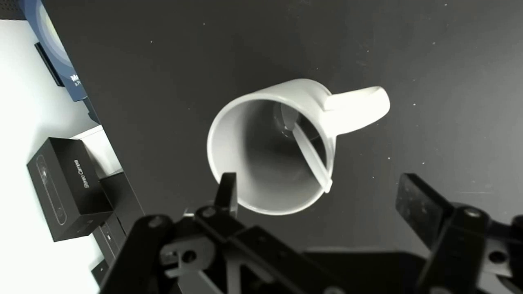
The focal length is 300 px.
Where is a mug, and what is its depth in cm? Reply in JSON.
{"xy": [253, 150], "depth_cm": 26.8}
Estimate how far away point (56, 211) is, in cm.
62.1
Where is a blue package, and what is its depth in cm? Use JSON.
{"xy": [46, 36], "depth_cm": 67.3}
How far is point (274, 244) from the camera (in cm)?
9.0
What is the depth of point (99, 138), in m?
0.706
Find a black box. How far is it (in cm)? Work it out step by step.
Pixel: (75, 204)
Edges: (50, 137), (86, 235)
Apparent size = sqrt((86 - 50)^2 + (235 - 137)^2) = 104 px
Physical size: about 22.7 cm
Depth = focal length * physical size / apparent size = 300 * 22.7 / 104 = 65.5 cm
